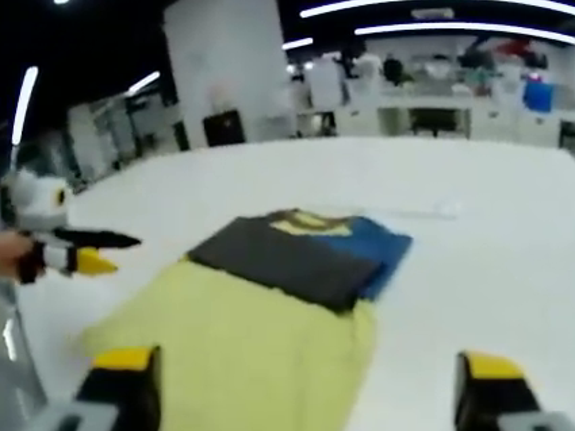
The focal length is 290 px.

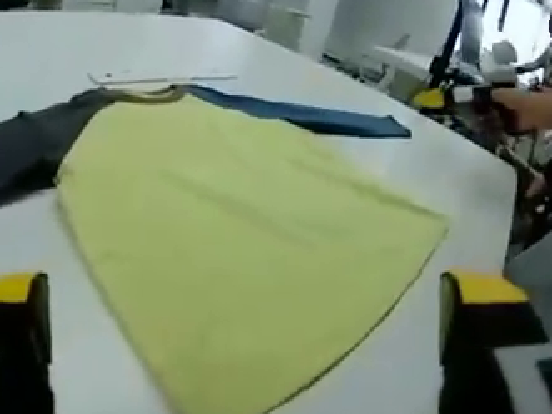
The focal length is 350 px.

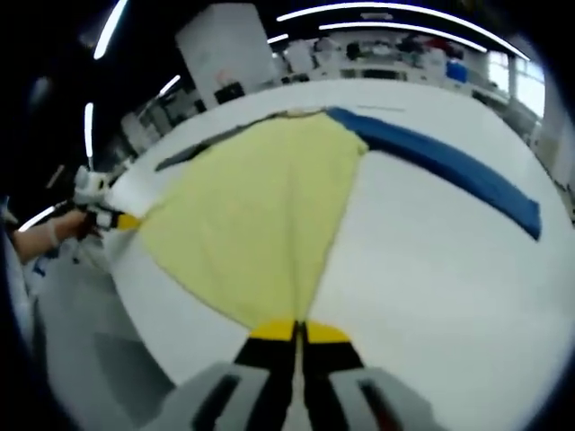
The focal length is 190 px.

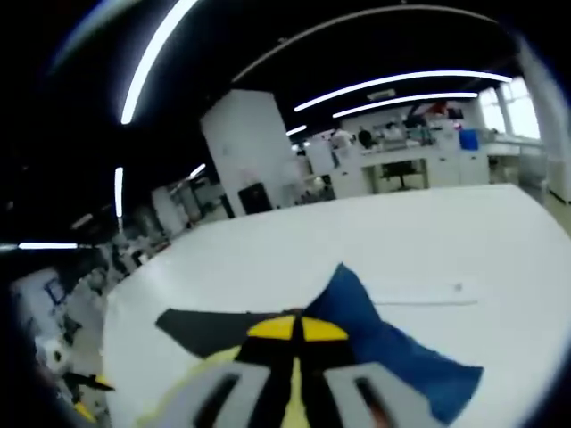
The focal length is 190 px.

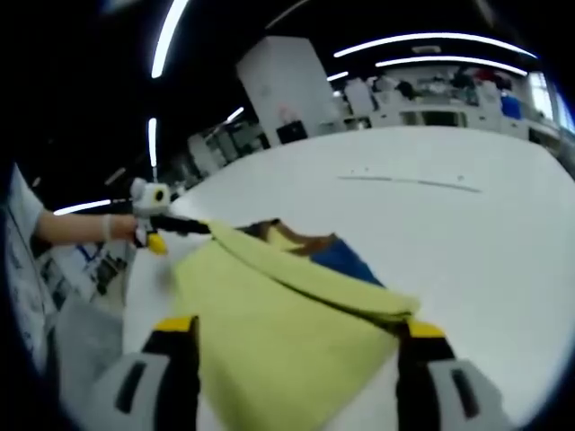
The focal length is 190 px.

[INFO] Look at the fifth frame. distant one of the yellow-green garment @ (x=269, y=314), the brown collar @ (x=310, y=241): the brown collar
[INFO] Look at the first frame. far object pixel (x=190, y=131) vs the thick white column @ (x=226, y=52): pixel (x=190, y=131)
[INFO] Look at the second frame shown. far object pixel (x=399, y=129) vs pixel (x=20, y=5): pixel (x=20, y=5)
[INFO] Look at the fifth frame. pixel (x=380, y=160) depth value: 1.3 ft
